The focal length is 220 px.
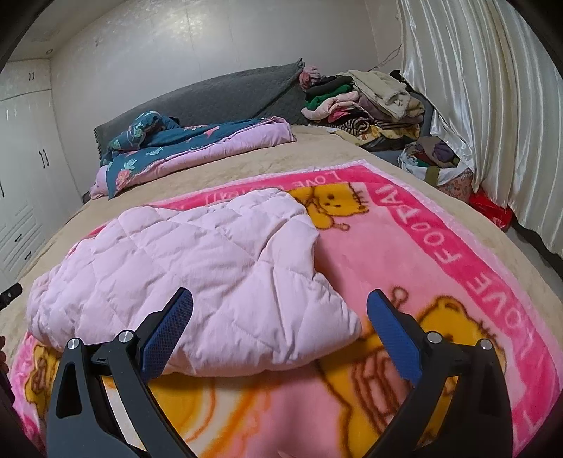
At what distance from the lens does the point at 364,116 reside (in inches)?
51.24

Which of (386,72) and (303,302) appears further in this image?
(386,72)

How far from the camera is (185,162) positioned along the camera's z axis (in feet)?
3.447

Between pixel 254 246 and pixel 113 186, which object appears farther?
pixel 113 186

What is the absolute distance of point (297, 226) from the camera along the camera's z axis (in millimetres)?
238

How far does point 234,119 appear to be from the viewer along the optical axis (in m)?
1.657

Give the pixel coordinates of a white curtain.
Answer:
(493, 123)

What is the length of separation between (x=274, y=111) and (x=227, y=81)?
531mm

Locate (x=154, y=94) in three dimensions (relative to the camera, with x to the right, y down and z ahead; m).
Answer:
(-1.248, -1.348, 1.543)

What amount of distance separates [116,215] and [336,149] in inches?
39.43

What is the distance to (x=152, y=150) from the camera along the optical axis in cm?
110.2

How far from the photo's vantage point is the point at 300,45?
4.994 feet

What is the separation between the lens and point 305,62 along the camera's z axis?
5.325 feet

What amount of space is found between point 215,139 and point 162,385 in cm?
121.4

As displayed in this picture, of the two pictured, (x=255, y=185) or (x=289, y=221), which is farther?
(x=255, y=185)

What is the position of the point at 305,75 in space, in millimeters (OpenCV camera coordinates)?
(217, -1323, 1487)

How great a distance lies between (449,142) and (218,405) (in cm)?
162.2

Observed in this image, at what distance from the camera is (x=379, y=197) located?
1.378ft
